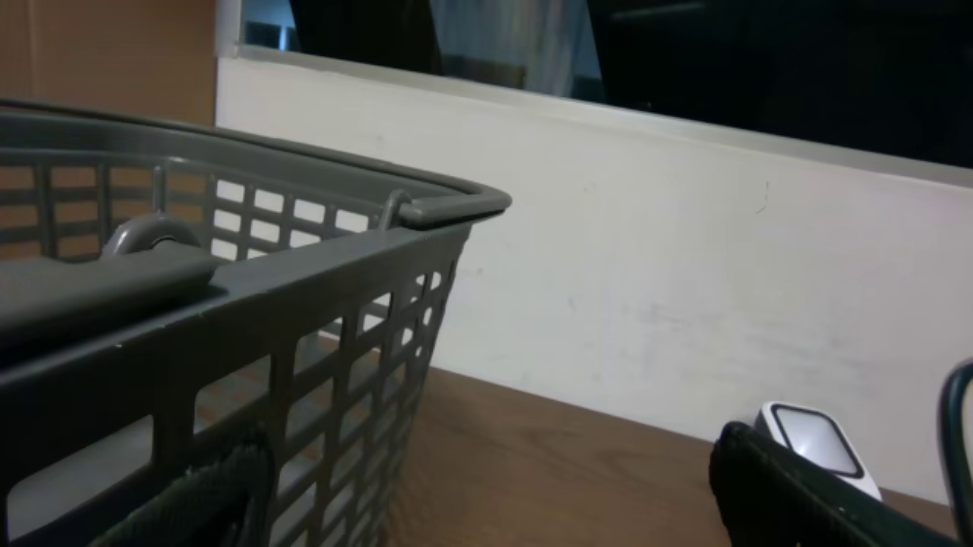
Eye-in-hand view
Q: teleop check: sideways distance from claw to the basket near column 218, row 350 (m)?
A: Left by 0.047 metres
